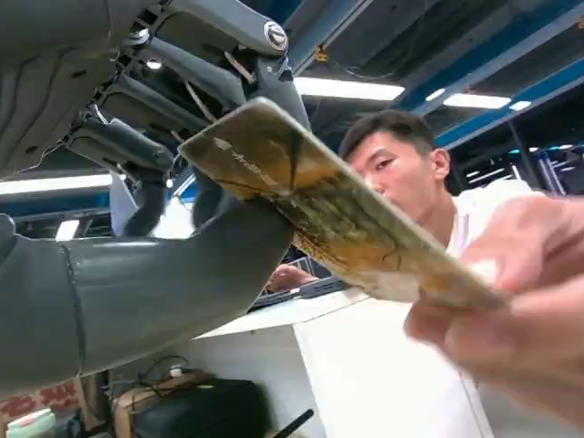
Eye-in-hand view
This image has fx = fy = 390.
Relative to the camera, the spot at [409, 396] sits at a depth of 0.37 m.
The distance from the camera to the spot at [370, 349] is 0.36 m.
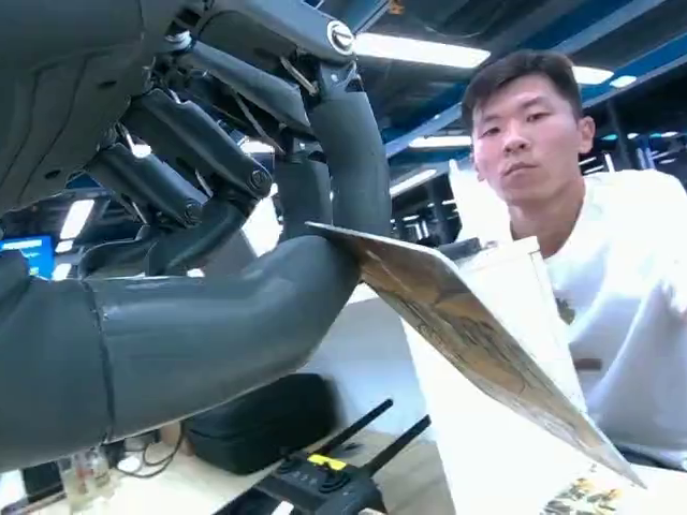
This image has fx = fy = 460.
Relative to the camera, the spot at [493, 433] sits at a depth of 0.42 m.
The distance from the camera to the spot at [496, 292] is 0.44 m.
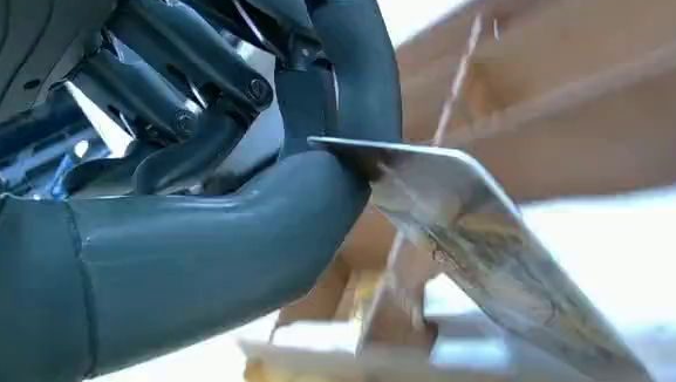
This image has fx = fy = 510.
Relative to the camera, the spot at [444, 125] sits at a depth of 0.22 m.
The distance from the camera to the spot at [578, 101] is 0.17 m.
